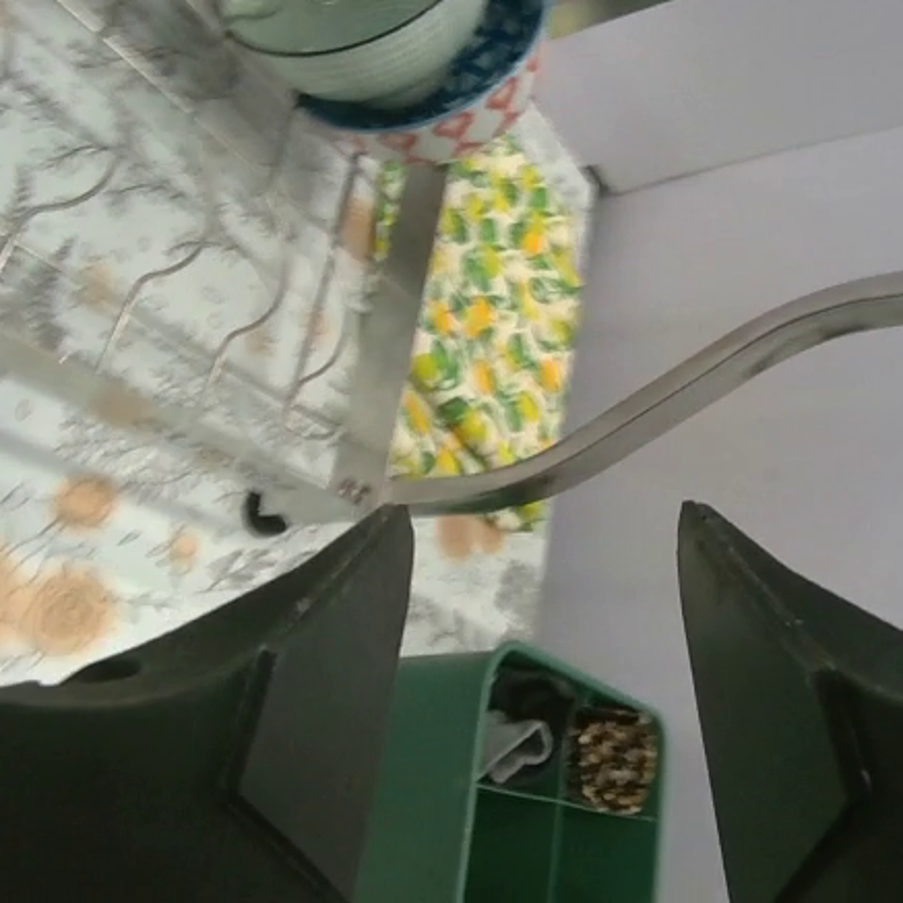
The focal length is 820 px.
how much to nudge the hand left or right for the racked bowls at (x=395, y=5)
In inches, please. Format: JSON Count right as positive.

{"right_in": -2.3}

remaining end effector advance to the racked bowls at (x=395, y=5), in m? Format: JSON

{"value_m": 0.233}

